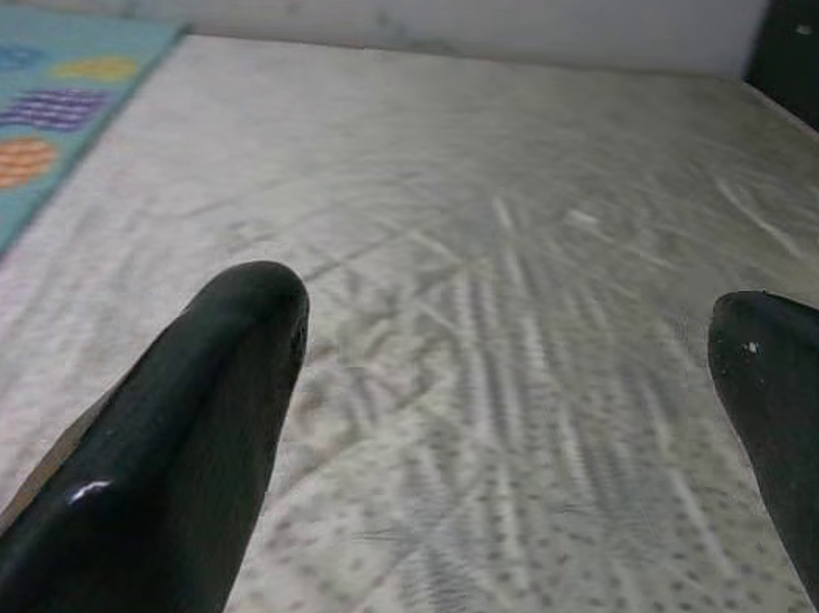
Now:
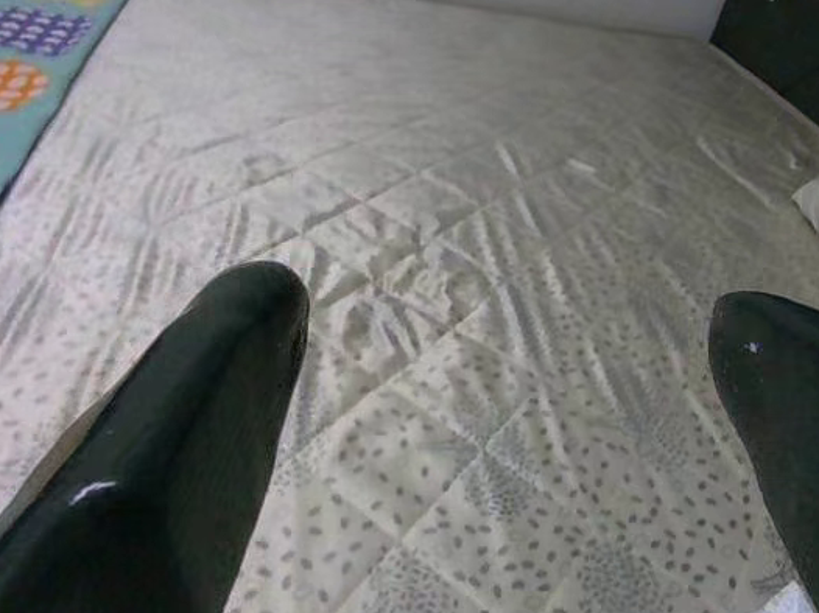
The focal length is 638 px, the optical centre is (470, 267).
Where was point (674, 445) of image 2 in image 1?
[650, 536]
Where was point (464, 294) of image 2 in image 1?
[434, 362]
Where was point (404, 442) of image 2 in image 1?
[339, 531]
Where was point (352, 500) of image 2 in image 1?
[273, 597]
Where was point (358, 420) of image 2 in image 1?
[295, 505]
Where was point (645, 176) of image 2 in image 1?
[653, 226]
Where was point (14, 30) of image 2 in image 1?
[38, 109]
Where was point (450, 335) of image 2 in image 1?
[411, 408]
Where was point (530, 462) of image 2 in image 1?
[476, 556]
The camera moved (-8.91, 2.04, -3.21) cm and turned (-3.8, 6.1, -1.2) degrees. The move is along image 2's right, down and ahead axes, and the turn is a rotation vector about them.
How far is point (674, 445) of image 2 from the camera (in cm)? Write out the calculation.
In image 1: (650, 536)
Lens distortion: small
Without the rotation = (650, 536) rotated by (3.8, -6.1, 1.2) degrees = (570, 485)
Parallax in x = 570 − 674 = -104 px
Pixels from centre = 570 − 470 = 100 px
Depth = (focal length × move right − pixels from centre × move ahead) ÷ parallax = (638 × (-8.91) − 100 × (-3.21)) ÷ (-104) = (-5684.58 − (-321)) ÷ (-104) = -5363.58 ÷ (-104) = 51.6 cm
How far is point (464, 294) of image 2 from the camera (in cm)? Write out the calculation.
In image 1: (434, 362)
Lens distortion: small
Without the rotation = (434, 362) rotated by (3.8, -6.1, 1.2) degrees = (364, 318)
Parallax in x = 364 − 464 = -100 px
Pixels from centre = 364 − 470 = -106 px
Depth = (focal length × move right − pixels from centre × move ahead) ÷ parallax = (638 × (-8.91) − (-106) × (-3.21)) ÷ (-100) = (-5684.58 − 340.26) ÷ (-100) = -6024.84 ÷ (-100) = 60.2 cm
